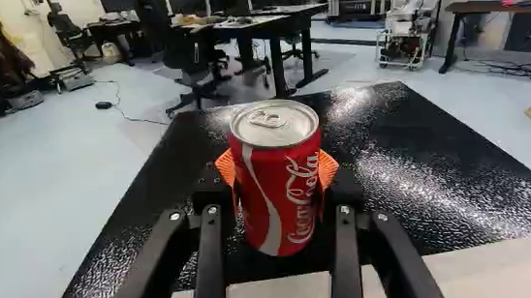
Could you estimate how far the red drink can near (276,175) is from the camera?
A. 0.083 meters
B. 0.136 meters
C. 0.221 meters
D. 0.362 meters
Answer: B
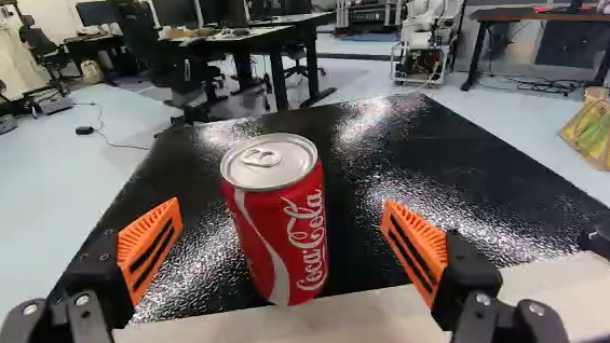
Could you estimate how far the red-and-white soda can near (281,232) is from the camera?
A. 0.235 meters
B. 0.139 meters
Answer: B
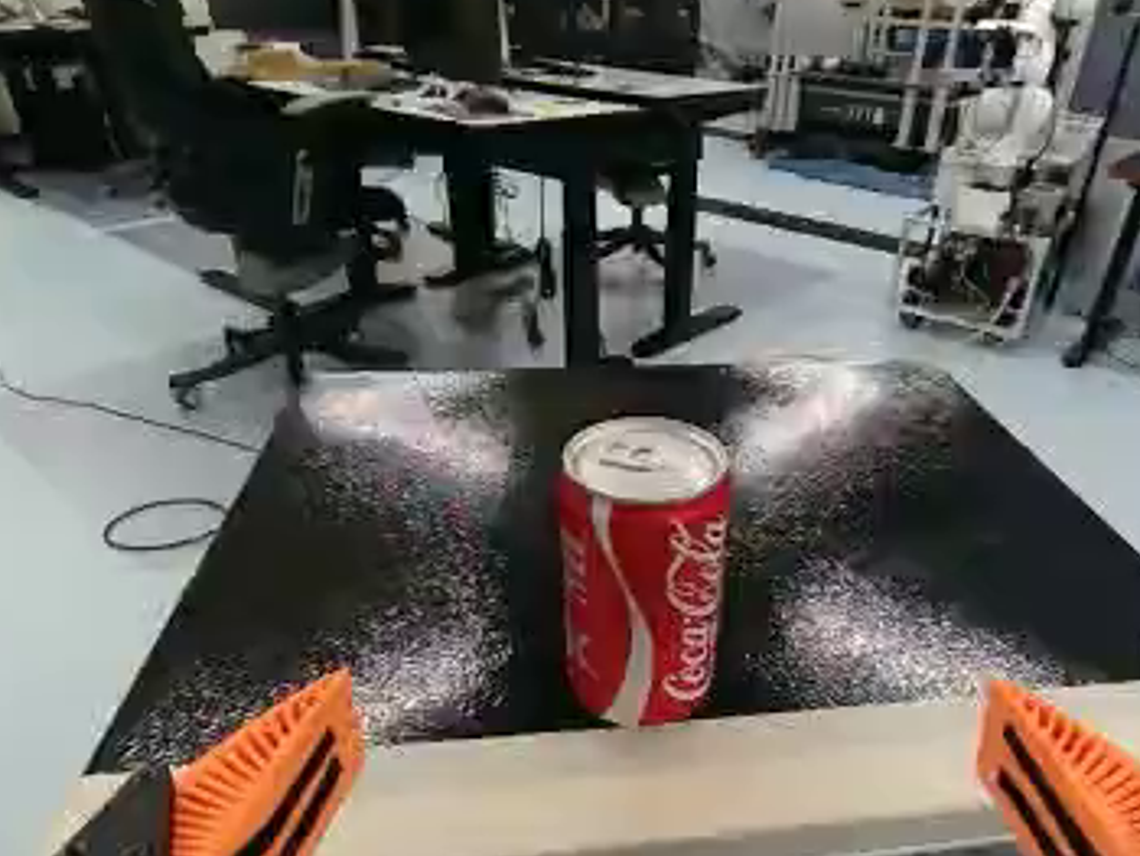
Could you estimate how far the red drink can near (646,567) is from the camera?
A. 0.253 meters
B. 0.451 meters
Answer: A
